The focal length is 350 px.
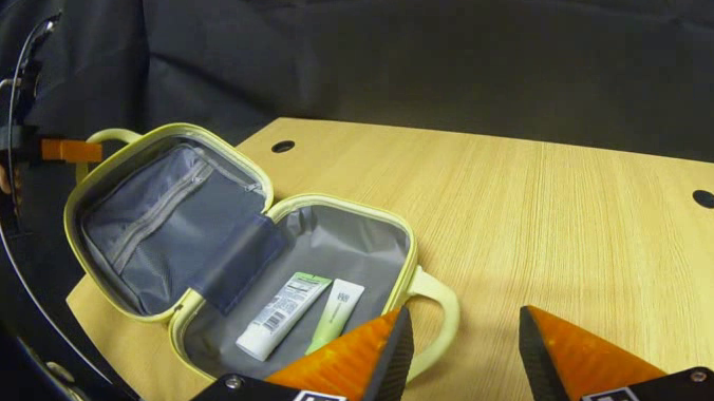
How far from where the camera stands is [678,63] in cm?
28.7

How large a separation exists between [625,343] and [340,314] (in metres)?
0.31

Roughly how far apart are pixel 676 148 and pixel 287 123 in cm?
84.3

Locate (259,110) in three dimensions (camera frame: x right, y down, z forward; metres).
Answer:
(-0.264, -0.249, 0.828)

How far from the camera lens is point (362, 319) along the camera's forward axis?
35.5 cm

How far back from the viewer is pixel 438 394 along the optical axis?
0.898 feet

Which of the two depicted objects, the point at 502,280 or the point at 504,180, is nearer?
the point at 502,280

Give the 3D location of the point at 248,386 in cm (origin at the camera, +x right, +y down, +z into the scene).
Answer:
(-3.7, 6.2, 8.3)

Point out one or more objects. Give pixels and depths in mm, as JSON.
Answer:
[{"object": "wooden table", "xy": [583, 233], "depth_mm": 372}, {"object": "small yellow-green suitcase", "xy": [244, 245], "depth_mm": 389}]

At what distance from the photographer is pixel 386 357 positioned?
0.11 metres

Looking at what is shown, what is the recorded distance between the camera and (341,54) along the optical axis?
1.938 feet

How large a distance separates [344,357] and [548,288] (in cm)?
31.4

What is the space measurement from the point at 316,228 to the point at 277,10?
48.6 centimetres

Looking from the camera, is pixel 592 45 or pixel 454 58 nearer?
pixel 592 45

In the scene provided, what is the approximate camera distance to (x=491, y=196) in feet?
1.55

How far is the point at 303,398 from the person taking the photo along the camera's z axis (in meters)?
0.08

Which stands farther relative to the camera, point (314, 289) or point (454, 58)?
point (454, 58)

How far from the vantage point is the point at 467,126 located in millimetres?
590
